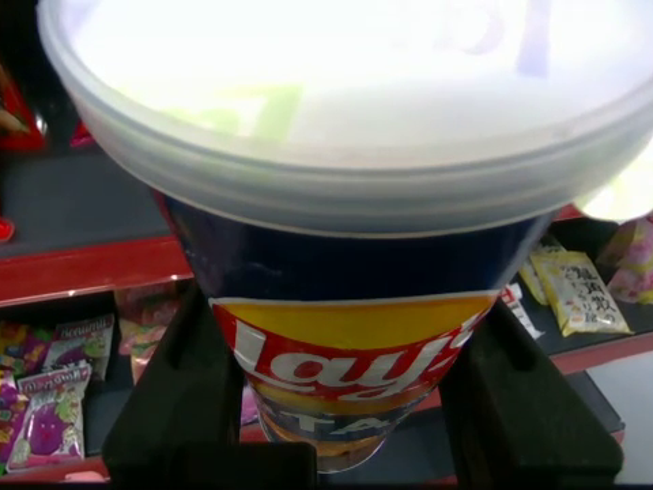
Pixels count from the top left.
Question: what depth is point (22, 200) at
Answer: ~37.8 centimeters

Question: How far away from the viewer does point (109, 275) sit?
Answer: ~34.5 centimeters

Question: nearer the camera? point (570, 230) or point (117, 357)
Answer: point (117, 357)

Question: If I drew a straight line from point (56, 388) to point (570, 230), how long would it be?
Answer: ~102.4 centimeters

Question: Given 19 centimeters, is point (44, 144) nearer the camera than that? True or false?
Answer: false

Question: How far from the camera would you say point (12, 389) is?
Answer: ~64.8 centimeters

